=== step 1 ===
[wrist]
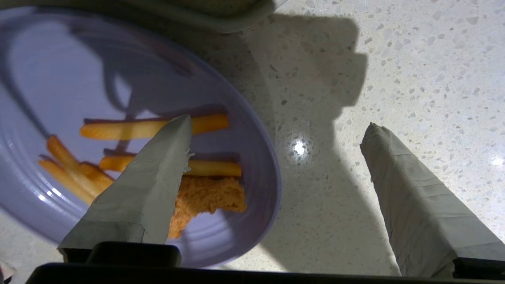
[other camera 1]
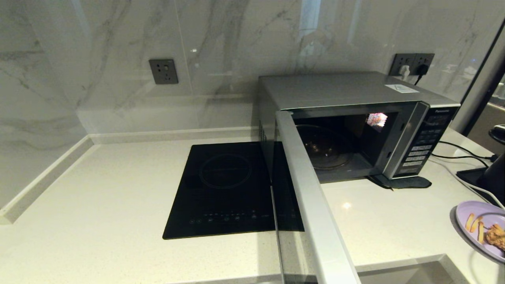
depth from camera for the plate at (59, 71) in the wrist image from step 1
0.140 meters
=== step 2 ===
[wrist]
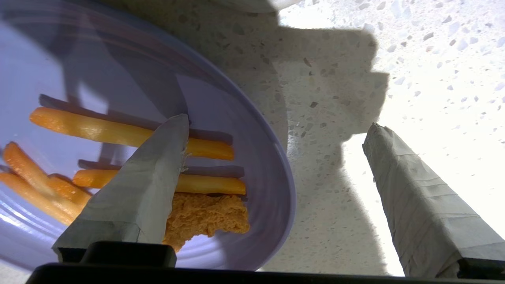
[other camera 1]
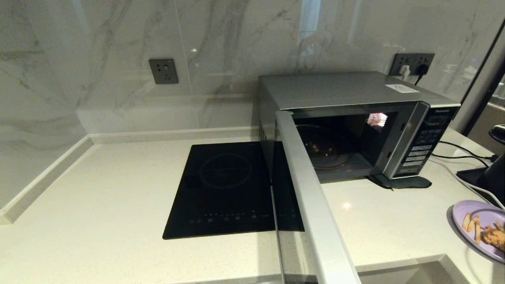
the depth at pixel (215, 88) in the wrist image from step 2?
0.117 meters
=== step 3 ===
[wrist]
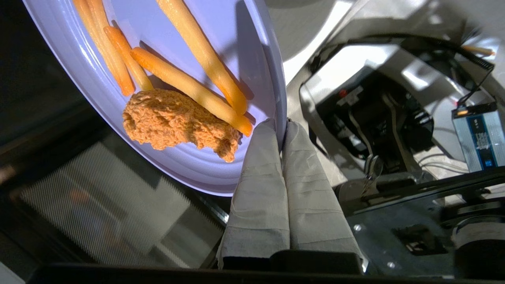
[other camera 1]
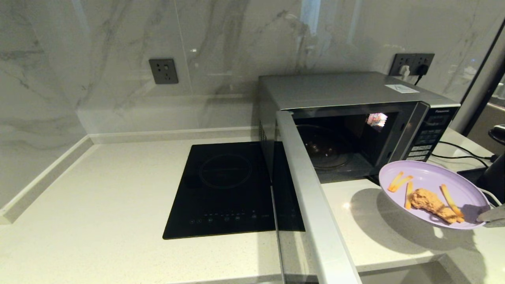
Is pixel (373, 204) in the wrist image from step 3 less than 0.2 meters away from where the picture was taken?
no
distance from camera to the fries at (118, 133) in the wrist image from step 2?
0.121 meters
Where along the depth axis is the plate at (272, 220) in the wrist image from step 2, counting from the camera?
0.153 meters
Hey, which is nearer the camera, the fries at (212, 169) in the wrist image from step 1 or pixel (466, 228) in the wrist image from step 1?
pixel (466, 228) in the wrist image from step 1
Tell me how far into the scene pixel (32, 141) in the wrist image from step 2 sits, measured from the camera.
0.128 meters
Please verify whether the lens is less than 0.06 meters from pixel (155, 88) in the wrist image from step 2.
no
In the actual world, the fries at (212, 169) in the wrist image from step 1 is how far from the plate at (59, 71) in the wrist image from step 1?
0.102 meters
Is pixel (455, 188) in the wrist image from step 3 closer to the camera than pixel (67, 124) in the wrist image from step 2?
no
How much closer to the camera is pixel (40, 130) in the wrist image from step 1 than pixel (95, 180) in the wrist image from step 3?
0.238 meters
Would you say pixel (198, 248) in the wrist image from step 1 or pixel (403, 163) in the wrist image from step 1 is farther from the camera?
pixel (198, 248) in the wrist image from step 1
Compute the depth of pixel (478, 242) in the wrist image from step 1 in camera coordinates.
0.069 meters
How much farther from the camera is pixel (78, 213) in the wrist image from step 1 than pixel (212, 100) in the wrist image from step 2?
0.074 meters
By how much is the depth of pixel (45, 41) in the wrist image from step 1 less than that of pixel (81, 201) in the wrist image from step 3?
0.251 meters
